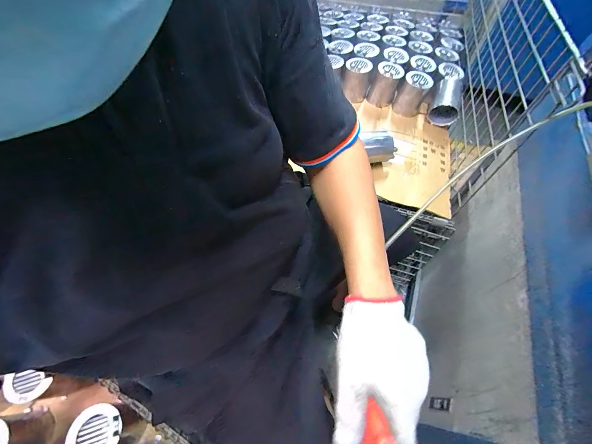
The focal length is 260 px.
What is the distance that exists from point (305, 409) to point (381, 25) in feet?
4.18

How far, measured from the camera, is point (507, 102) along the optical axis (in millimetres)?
600

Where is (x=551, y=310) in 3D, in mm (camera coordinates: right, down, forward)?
(362, 125, 375)

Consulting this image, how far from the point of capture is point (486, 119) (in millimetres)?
678

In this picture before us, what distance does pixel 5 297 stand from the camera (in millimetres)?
180

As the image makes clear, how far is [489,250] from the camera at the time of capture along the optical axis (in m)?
0.59

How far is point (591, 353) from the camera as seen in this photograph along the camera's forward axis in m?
0.29

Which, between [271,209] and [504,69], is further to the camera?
[504,69]

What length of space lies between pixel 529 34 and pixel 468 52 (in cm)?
42.4

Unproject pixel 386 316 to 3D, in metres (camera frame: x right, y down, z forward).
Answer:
(0.102, 0.107, 0.298)

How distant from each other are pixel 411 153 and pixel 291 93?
652 mm

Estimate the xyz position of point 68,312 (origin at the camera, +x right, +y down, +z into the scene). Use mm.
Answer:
(-179, 71, 208)

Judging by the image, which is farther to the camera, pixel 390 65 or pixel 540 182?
pixel 390 65

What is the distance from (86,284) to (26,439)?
24.90 inches

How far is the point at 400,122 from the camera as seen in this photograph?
2.987 ft

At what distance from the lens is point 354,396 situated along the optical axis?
0.26 metres

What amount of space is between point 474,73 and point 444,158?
0.883ft

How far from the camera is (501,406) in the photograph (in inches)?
15.78

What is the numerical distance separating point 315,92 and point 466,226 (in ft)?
2.26

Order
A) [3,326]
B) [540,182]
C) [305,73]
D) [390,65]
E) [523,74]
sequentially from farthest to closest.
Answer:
1. [390,65]
2. [523,74]
3. [540,182]
4. [305,73]
5. [3,326]

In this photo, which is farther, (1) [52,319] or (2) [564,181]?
(2) [564,181]

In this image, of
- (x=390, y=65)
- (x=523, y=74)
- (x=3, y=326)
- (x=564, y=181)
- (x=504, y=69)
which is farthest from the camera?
(x=390, y=65)

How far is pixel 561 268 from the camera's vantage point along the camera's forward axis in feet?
1.26
